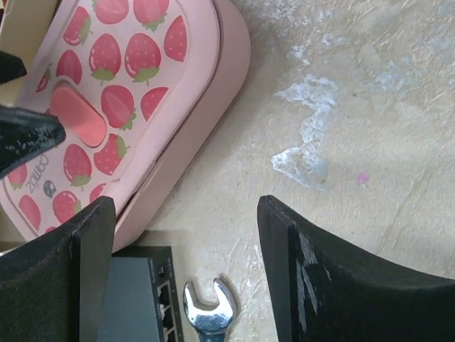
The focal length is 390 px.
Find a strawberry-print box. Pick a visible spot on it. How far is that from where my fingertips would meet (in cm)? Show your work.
Where the fingertips would meet: pixel (186, 213), depth ≈ 14.8 cm
Strawberry-print box: pixel (138, 73), depth ≈ 19.7 cm
Forward = object depth - fingertip depth = 19.7 - 14.8 = 4.9 cm
Right of the fingertips ≈ -2.5 cm
Down from the fingertips ≈ -6.2 cm
Straight-line distance = √(forward² + right² + down²) = √(4.9² + (-2.5)² + (-6.2)²) = 8.3 cm
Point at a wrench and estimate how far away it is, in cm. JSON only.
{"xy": [209, 319], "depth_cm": 23.8}
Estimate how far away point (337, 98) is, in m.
0.20
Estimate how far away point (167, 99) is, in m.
0.19
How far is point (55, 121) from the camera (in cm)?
18.7
